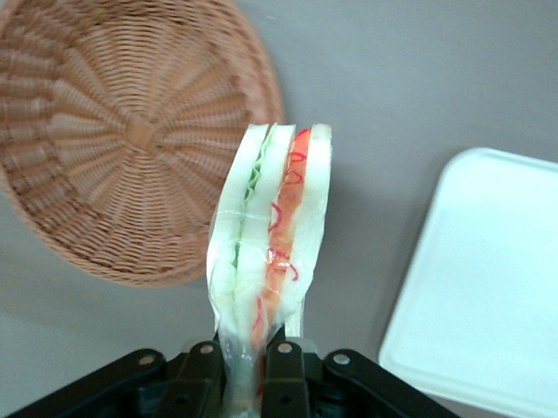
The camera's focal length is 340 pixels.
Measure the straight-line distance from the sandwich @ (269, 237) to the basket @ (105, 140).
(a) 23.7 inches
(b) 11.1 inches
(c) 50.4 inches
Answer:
(b)
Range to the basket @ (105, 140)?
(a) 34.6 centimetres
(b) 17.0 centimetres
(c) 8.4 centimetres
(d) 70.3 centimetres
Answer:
(a)
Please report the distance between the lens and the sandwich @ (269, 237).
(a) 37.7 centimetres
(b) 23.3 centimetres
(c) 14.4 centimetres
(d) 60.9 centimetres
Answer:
(c)
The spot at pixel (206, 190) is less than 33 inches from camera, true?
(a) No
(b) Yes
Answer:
(b)
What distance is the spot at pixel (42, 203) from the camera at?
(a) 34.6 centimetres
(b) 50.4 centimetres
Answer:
(a)
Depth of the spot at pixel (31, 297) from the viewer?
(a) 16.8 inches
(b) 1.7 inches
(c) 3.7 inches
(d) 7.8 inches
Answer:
(a)
